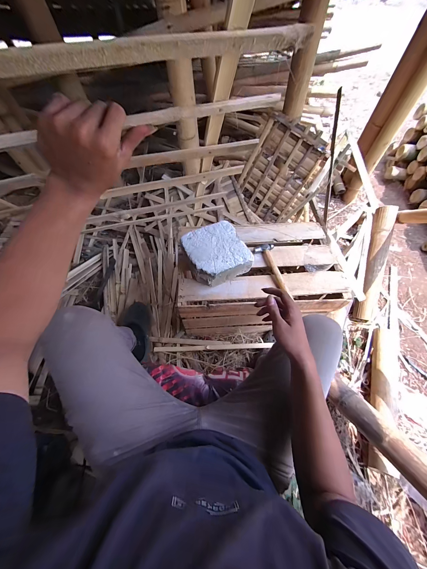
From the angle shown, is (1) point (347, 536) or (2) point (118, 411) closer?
(1) point (347, 536)

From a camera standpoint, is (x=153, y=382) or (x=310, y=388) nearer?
(x=310, y=388)

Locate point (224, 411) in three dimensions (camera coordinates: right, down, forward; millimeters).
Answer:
(25, 300, 492)

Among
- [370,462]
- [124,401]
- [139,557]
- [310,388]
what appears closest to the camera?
[139,557]

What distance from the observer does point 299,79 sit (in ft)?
3.02

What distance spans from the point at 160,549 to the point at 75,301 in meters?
1.08

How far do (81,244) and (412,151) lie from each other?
214.7 cm

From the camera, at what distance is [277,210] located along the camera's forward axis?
4.167 feet

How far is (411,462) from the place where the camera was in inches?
21.68

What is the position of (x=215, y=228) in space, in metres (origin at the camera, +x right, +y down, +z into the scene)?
(0.006, -0.194, 0.727)

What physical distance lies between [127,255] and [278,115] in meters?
1.08

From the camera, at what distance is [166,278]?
1.06 metres

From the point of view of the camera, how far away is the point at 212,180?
3.831 ft

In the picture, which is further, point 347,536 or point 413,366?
point 413,366

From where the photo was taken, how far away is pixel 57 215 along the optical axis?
26.0 centimetres

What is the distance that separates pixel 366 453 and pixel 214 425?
2.219 feet

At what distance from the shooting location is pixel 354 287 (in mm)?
800

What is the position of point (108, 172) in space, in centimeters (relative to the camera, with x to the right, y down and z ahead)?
(-13.0, -14.0, 25.9)

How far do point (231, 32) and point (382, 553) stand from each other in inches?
21.95

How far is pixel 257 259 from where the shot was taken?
77.5cm

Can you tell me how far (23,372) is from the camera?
0.25 meters

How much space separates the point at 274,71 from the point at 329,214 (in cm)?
93.6

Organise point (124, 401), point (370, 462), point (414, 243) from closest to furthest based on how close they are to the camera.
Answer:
point (124, 401), point (370, 462), point (414, 243)
